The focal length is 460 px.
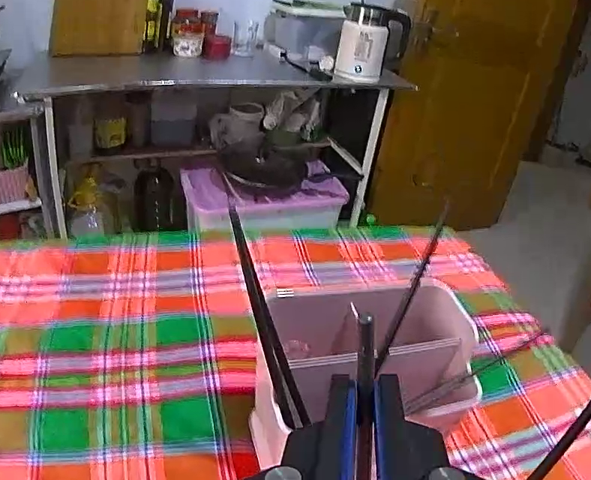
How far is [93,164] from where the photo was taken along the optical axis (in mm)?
1480

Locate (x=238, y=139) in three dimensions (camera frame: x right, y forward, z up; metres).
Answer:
(-0.206, 1.588, 0.352)

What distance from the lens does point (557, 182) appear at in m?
2.926

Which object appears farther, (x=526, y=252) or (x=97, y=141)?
(x=526, y=252)

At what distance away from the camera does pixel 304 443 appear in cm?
9.0

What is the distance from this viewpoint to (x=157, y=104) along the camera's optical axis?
4.796 ft

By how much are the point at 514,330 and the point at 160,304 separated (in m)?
0.406

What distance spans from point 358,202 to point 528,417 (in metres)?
1.277

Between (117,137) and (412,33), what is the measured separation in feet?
3.429

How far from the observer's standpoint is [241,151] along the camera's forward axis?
1533 mm

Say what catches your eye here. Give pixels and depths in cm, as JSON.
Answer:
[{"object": "pink holder", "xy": [448, 322], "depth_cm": 33.5}]

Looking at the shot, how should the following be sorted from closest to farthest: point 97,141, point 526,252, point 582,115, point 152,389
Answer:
1. point 152,389
2. point 97,141
3. point 526,252
4. point 582,115

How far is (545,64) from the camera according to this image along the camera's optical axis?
67.48 inches

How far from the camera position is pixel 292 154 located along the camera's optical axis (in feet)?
5.144

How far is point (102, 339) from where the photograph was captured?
16.58 inches

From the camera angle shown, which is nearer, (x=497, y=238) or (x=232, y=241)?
(x=232, y=241)

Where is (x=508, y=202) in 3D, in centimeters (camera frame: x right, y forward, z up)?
(123.0, 247.6, 23.4)

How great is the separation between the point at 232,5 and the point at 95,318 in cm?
137.4
